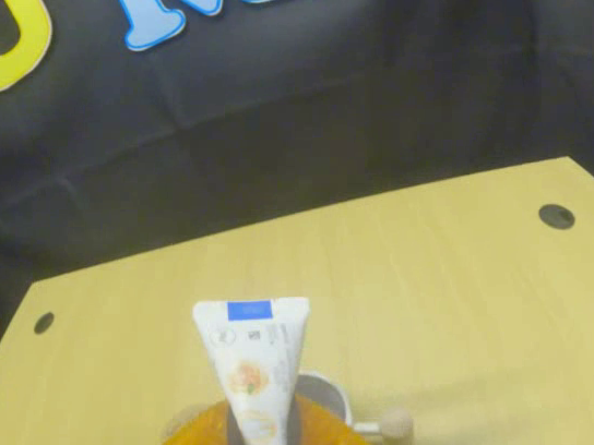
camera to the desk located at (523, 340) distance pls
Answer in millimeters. 285 mm
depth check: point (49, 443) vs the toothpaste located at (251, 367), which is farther Point (49, 443)
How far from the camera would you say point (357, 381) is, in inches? 12.1 in
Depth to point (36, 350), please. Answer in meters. 0.432 m
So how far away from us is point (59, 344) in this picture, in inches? 17.2 in
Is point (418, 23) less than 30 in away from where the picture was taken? Yep
